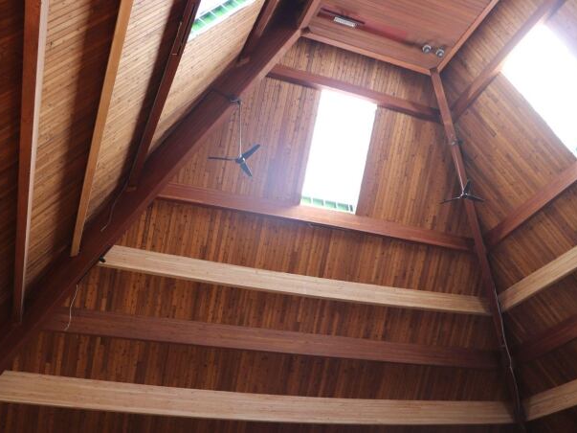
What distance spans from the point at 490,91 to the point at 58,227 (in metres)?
6.50

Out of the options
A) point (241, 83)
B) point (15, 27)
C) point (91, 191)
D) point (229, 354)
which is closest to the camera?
point (15, 27)

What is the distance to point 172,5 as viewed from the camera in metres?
4.82

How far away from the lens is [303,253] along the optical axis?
9563mm

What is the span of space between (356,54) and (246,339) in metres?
4.92

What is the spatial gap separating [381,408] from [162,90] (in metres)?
6.63

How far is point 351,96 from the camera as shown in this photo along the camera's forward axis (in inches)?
371

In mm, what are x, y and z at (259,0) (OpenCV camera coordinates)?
(-329, -2493, 6738)

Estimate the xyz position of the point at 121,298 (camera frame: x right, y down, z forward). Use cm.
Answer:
(-252, 124, 893)

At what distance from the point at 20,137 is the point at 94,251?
328 centimetres

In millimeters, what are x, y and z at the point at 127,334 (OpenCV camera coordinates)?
(-2385, 1758, 8782)

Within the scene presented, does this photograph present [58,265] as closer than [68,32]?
No

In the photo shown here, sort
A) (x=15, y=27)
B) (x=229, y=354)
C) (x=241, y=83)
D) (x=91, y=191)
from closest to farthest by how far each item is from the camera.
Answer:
(x=15, y=27) < (x=91, y=191) < (x=241, y=83) < (x=229, y=354)

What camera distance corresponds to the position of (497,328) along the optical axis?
33.2 feet

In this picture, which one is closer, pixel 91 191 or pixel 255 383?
pixel 91 191

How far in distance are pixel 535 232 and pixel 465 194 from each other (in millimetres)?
1408

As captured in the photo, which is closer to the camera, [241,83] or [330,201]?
[241,83]

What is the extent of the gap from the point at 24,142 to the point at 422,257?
7310 millimetres

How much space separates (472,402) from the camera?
10.3m

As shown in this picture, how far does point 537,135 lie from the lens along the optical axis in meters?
8.58

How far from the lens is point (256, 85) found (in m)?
8.95

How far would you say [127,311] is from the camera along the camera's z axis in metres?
8.97

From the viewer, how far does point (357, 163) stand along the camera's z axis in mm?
9811
